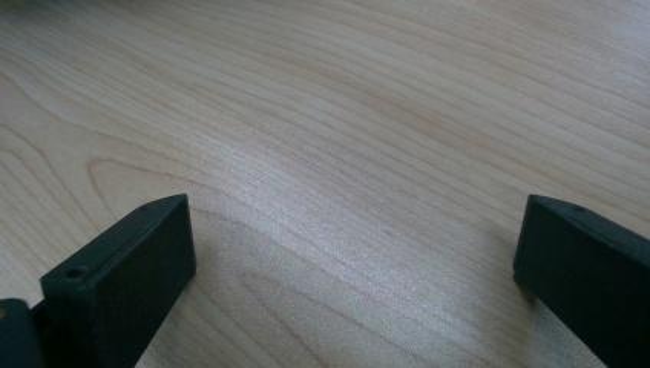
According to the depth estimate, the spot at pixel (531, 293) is 4 in from the camera.
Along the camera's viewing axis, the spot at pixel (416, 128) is 5 in out.
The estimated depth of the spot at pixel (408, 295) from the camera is 4 in.
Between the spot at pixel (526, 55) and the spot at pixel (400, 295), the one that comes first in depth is the spot at pixel (400, 295).
